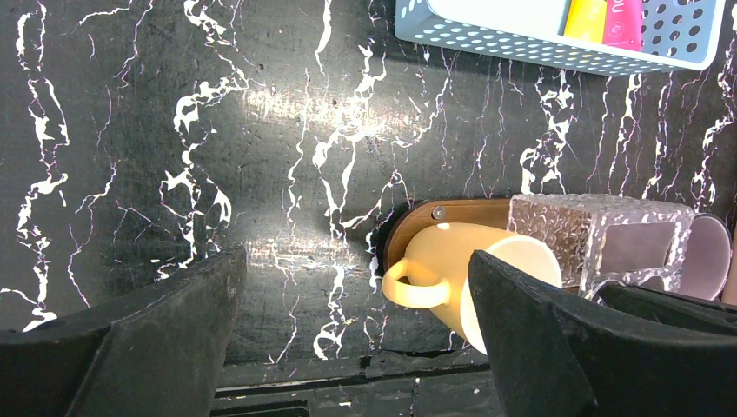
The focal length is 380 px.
Question: Compute the lateral displacement of the basket at <456, 25> from the center of the fingertips. Give it in millimetres. Digits only. Positive means right.
Answer: 71

Question: How close are the fingertips to the yellow mug at <434, 264>, distance-wise, in millimetres? Digits only.
Answer: 121

Question: the mauve cup at <710, 241> less than 280 mm from the end effector fingertips
Return a boolean.
Answer: False

Question: How far forward, along the gripper's axis, is the basket at <456, 25> from the tips of the jaws, in millimetres? Digits only.
Answer: 193

